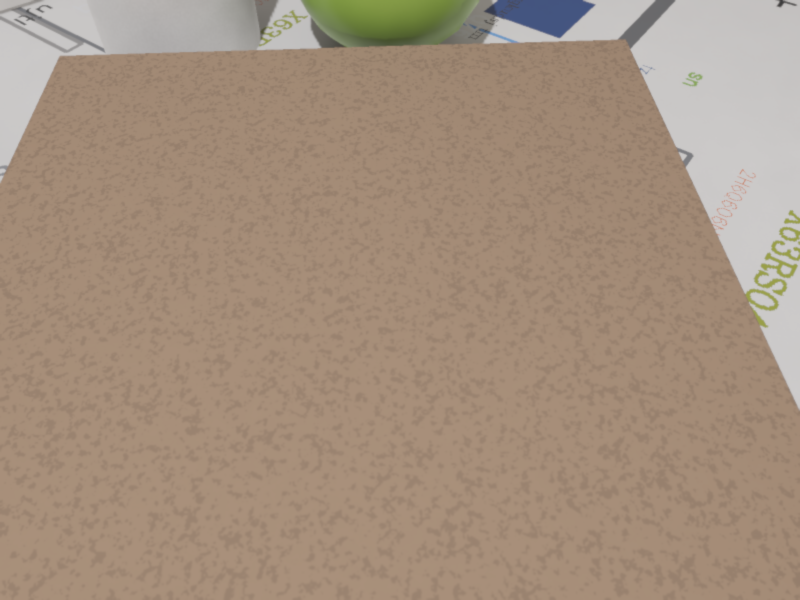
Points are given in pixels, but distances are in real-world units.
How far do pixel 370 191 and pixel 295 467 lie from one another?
91 millimetres

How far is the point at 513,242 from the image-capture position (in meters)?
0.196

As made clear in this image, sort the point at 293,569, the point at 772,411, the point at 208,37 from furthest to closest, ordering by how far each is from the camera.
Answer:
the point at 208,37 > the point at 772,411 > the point at 293,569

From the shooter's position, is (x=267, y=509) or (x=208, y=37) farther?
(x=208, y=37)

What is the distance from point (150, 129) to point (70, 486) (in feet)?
0.411

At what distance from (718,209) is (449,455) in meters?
0.151

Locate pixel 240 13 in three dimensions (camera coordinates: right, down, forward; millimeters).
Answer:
(-67, -120, 287)

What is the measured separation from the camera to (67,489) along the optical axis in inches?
5.91

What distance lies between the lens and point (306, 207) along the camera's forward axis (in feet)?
0.673

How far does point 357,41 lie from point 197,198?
0.111 m

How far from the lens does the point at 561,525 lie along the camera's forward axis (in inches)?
5.70

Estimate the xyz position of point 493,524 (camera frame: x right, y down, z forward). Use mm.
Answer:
(20, 47, 145)

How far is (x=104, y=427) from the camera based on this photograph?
0.159 meters

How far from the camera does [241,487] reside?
0.150 metres

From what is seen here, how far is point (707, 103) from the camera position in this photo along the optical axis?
28.3 centimetres

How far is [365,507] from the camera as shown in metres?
0.147

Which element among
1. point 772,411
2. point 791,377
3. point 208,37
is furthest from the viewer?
point 208,37

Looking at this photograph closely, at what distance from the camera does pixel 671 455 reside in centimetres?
15.5

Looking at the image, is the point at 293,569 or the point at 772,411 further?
the point at 772,411

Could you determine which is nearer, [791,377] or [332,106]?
[791,377]

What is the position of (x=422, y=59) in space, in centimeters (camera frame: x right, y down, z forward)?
(0.8, -8.9, 25.4)

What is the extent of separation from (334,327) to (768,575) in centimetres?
11.0
